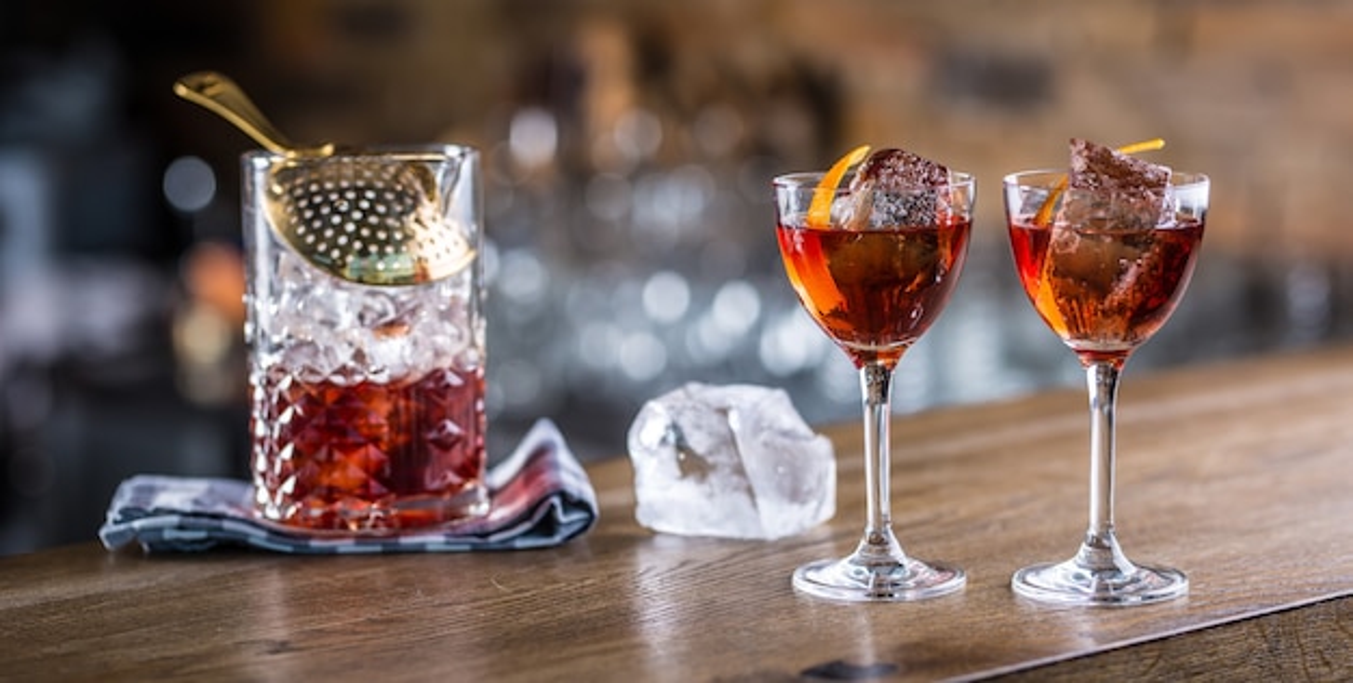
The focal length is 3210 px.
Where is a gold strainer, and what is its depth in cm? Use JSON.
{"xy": [346, 199], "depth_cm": 125.7}
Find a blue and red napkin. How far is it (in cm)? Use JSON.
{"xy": [230, 515], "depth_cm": 124.4}
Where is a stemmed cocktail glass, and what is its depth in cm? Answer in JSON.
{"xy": [874, 333], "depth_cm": 117.0}
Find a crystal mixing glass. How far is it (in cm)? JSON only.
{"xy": [364, 336], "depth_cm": 125.5}
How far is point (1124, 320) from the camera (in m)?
1.150
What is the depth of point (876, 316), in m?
1.165
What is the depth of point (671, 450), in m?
1.269
